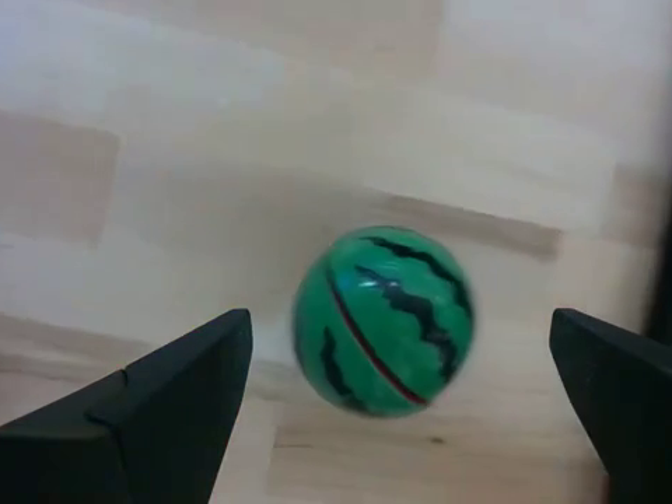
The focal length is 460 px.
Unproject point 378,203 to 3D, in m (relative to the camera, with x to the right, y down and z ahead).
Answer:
(0.017, -0.019, 0.181)

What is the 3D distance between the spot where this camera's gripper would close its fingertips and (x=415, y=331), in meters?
0.019

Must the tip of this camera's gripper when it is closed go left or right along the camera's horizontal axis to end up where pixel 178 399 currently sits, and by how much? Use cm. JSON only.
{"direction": "left", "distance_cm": 4.4}

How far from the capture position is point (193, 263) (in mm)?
179

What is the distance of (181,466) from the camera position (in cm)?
7.6

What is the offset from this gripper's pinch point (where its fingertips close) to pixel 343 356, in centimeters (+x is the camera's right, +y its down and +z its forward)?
(-1.7, 1.2, 2.2)

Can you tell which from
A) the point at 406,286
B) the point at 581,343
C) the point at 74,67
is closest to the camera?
the point at 581,343

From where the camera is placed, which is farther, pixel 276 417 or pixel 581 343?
pixel 276 417

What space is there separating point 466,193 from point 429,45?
6.1cm

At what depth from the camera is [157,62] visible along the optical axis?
0.173 m

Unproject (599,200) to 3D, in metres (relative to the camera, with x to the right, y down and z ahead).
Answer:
(0.113, -0.022, 0.186)

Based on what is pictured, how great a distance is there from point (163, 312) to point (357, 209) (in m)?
0.085

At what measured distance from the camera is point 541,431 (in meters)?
0.193

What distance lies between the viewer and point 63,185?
6.87 inches

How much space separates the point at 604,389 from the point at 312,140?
13.2cm

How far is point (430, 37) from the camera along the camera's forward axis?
0.580 feet

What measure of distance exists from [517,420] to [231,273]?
0.445 feet

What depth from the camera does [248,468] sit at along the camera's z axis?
187mm

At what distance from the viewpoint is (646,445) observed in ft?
0.242

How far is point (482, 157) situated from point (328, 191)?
64 mm

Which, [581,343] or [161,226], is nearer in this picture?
[581,343]

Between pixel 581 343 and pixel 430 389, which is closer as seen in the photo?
pixel 581 343

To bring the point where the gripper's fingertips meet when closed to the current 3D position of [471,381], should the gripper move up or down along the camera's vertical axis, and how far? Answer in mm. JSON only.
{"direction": "down", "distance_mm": 37}

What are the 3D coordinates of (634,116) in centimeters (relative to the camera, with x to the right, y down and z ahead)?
(12.8, -5.8, 18.3)

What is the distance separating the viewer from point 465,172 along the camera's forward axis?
0.596 feet

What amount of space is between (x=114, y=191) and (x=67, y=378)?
7.3 cm

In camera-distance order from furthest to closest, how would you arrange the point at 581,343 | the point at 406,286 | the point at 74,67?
the point at 74,67, the point at 406,286, the point at 581,343
